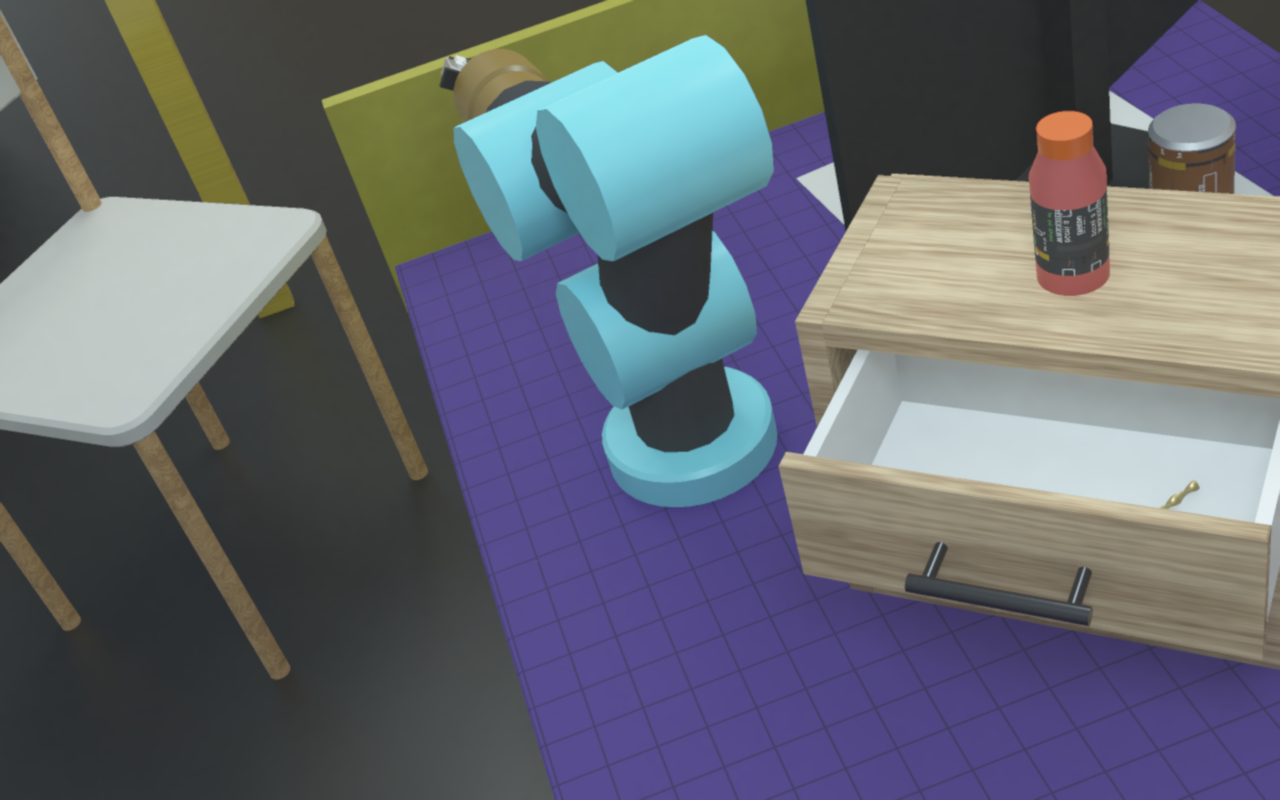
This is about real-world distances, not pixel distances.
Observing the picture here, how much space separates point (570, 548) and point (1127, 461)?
1.448 ft

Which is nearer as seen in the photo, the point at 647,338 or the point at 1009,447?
the point at 1009,447

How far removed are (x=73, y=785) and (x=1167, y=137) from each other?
1.54 m

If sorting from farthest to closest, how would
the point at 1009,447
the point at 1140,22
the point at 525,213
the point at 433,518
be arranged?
1. the point at 433,518
2. the point at 1140,22
3. the point at 525,213
4. the point at 1009,447

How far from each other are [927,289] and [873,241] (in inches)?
2.60

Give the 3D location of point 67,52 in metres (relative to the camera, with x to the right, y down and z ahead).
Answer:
(-1.418, -0.861, 3.833)

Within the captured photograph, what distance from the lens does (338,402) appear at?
97.55 inches

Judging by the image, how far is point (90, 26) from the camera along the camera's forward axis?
3.93 meters

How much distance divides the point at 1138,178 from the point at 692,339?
502mm

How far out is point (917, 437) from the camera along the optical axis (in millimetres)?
1016

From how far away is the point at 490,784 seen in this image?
6.020 feet

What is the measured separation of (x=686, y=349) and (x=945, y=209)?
0.22 meters

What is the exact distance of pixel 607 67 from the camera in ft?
3.60

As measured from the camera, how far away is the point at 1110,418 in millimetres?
977

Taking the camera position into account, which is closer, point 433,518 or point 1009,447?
point 1009,447

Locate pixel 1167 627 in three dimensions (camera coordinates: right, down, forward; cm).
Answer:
(28.7, 12.4, 84.3)

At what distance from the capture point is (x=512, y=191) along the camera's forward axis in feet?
3.46

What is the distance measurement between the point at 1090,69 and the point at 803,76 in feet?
1.46

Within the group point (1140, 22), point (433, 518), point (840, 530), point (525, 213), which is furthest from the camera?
point (433, 518)

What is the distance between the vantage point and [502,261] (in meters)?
1.54

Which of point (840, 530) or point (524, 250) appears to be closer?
point (840, 530)

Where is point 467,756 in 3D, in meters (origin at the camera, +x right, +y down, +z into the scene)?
(-0.209, 0.432, 1.875)

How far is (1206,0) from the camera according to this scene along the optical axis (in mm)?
2799
